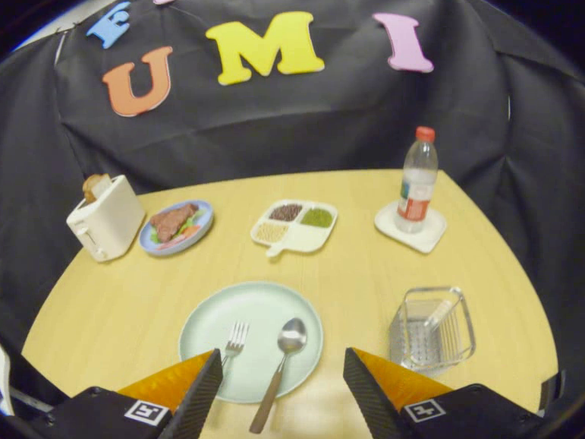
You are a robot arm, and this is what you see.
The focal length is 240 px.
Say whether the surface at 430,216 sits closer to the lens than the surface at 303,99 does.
Yes.
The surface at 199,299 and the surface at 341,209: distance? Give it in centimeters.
Roughly 38.1 centimeters.
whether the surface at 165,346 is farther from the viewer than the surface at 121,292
No.
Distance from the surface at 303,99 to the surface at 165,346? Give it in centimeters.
Roughly 83.0 centimeters.
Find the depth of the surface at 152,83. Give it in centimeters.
Roughly 61.2 centimeters.
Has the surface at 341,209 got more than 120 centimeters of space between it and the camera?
No.
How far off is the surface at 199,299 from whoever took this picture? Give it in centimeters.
Roughly 36.8 centimeters.
